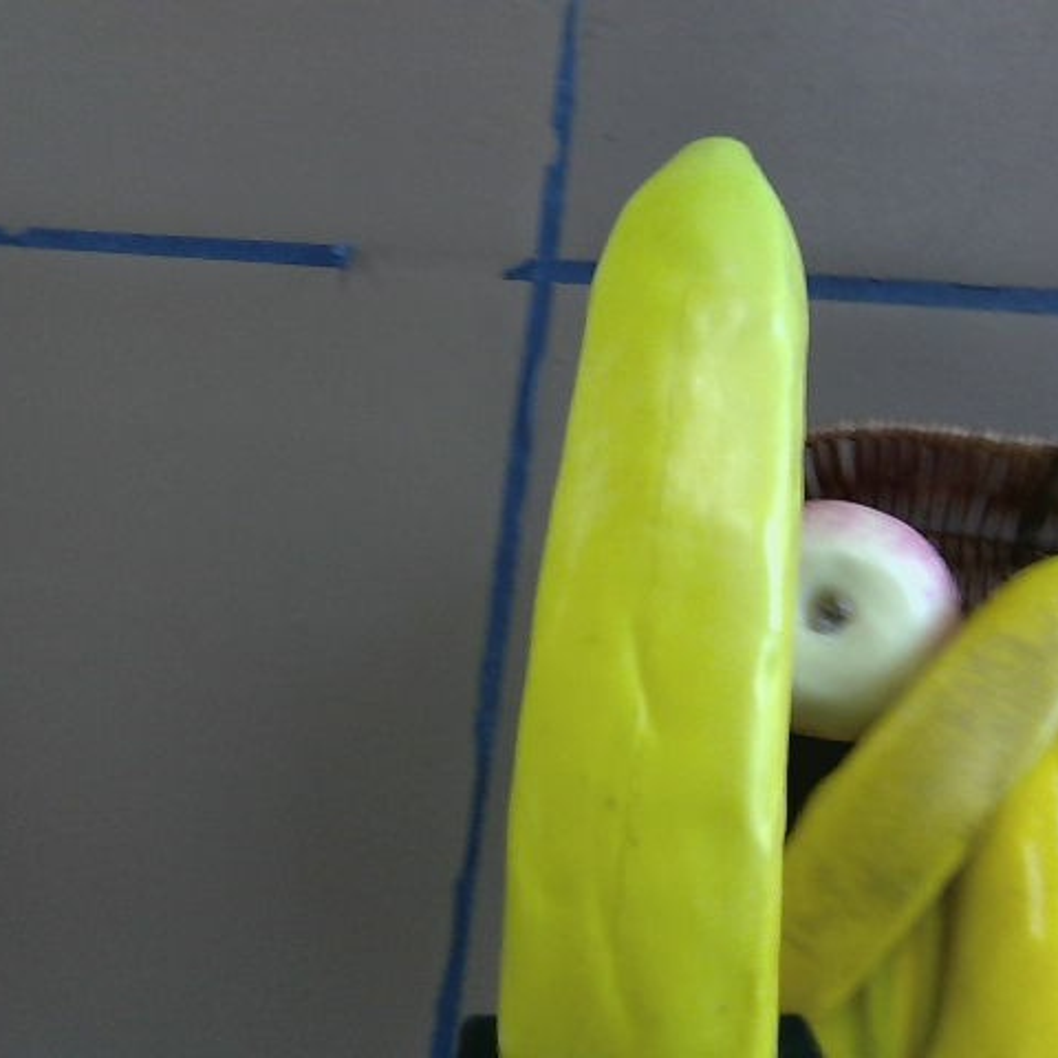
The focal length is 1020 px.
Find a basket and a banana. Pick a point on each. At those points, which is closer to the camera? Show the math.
Basket: pixel (995, 501), depth ≈ 35.7 cm
Banana: pixel (649, 810), depth ≈ 12.5 cm
Compare the depths: 12.5 < 35.7
Closer: banana
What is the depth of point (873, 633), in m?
0.315
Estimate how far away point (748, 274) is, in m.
0.145
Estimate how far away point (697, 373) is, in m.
0.139
